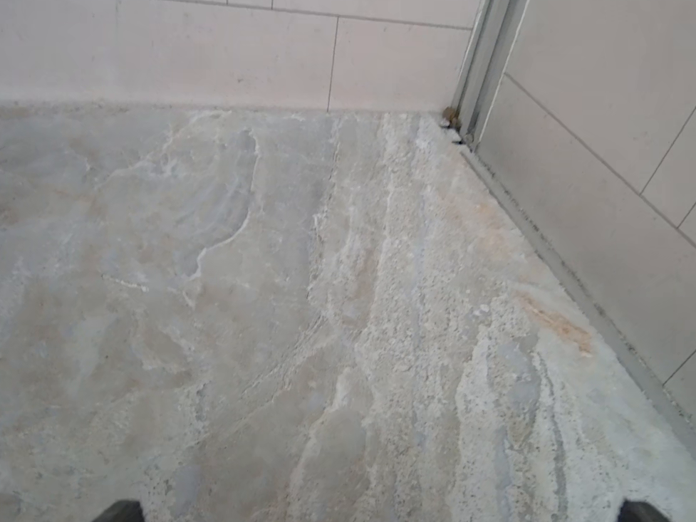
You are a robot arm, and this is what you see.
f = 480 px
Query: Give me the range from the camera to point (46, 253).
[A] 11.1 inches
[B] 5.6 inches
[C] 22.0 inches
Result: [A] 11.1 inches
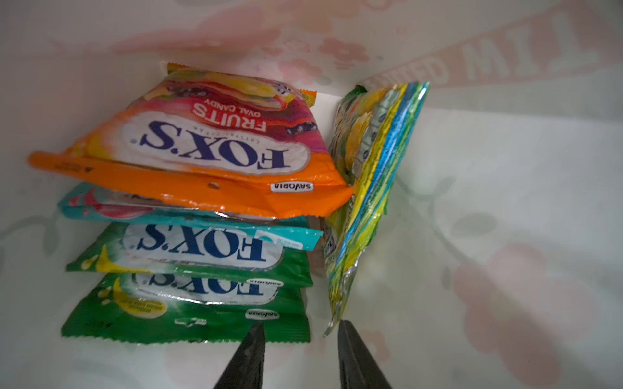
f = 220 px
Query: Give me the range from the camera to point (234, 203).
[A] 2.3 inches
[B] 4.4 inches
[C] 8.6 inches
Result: [B] 4.4 inches
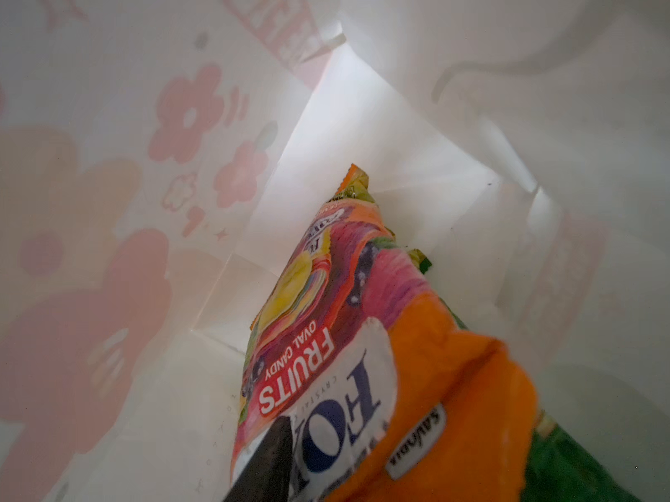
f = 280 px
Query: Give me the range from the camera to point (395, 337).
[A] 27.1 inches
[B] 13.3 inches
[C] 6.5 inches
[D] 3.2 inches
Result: [D] 3.2 inches
